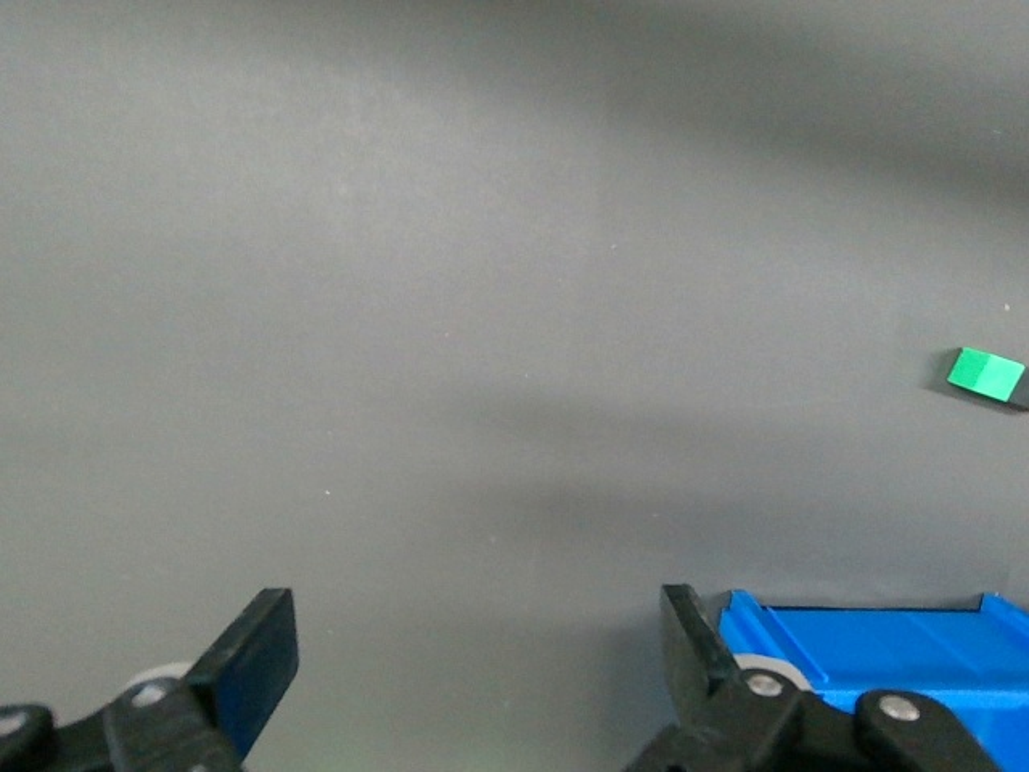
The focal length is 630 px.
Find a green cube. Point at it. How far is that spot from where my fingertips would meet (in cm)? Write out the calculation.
Where the fingertips would meet: pixel (480, 628), depth: about 16.4 cm
Green cube: pixel (984, 373), depth: about 56.3 cm
Forward = object depth - fingertip depth = 56.3 - 16.4 = 39.9 cm
Right of the fingertips: about 43.5 cm
Down from the fingertips: about -8.0 cm
Distance = sqrt(forward^2 + right^2 + down^2) = sqrt(39.9^2 + 43.5^2 + (-8.0)^2) = 59.6 cm
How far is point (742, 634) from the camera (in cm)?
58.5
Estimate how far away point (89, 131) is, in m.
0.498
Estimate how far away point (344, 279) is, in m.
0.536
